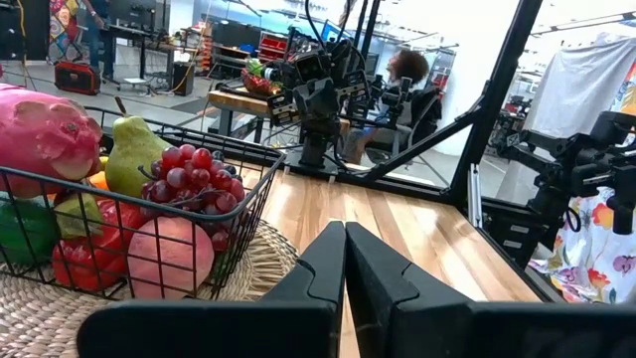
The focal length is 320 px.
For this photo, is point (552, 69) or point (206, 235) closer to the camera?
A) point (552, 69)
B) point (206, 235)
B) point (206, 235)
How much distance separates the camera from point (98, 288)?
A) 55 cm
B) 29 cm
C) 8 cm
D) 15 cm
B) 29 cm
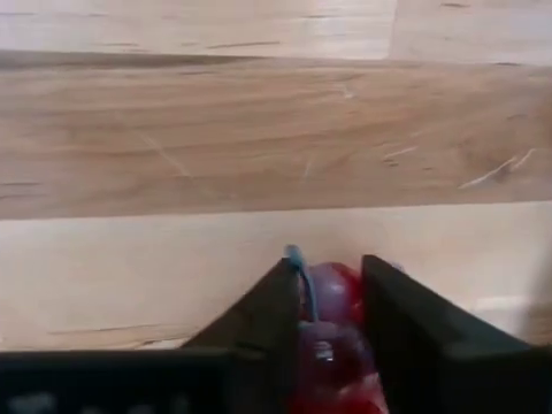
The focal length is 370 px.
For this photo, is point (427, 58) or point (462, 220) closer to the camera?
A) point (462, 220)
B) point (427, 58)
B) point (427, 58)
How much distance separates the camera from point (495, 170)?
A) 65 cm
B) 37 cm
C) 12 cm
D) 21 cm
C) 12 cm
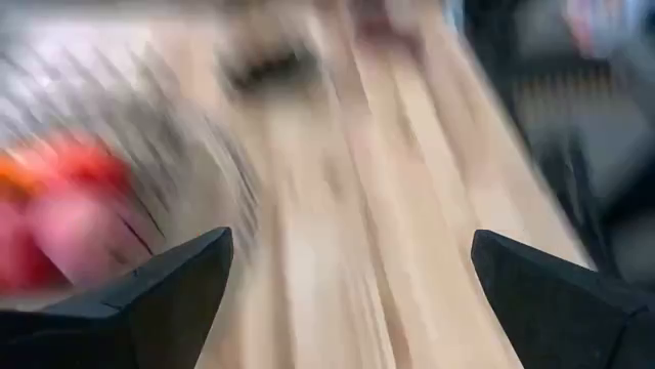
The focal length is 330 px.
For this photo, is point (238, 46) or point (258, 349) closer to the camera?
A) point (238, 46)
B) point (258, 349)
B) point (258, 349)
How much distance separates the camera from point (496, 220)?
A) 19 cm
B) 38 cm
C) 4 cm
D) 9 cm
B) 38 cm
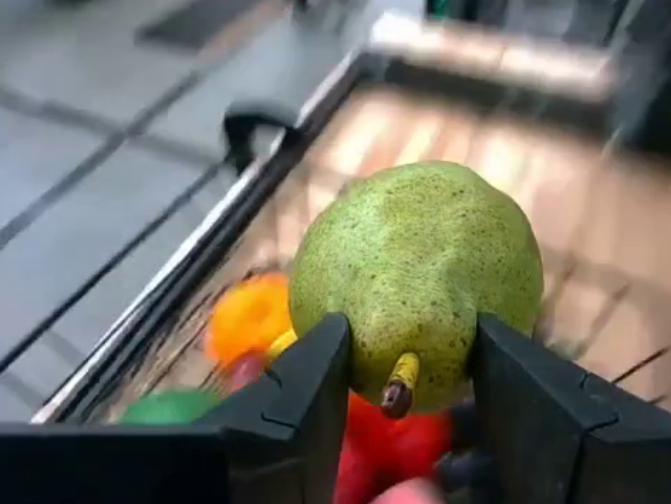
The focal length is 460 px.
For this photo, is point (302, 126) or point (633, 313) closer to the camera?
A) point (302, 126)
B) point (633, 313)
B) point (633, 313)
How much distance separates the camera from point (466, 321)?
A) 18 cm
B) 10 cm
B) 10 cm
